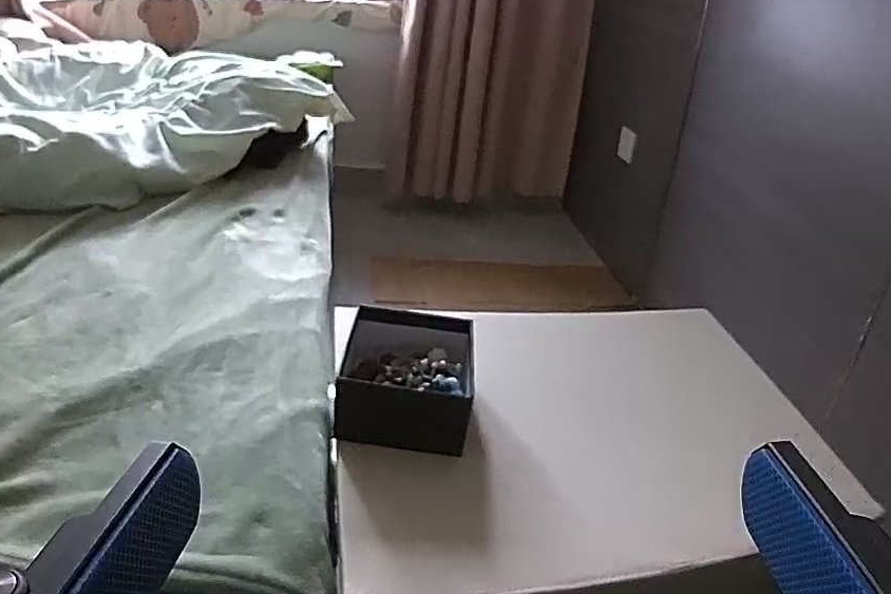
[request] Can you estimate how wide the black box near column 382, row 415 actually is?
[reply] 11.5 cm
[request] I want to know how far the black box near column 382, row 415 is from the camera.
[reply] 46.9 cm
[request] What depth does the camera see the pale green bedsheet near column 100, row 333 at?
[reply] 54.9 cm
